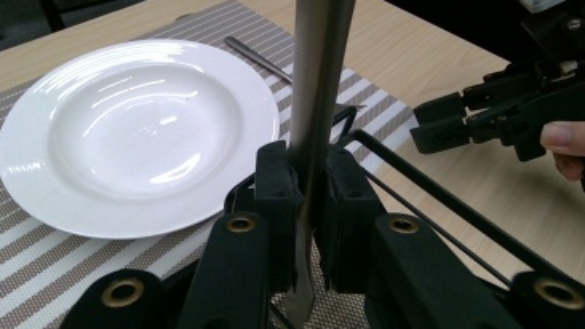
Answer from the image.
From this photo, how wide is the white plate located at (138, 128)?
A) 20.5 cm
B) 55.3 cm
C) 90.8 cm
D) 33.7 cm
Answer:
A) 20.5 cm
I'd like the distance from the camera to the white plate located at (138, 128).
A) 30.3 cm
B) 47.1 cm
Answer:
A) 30.3 cm
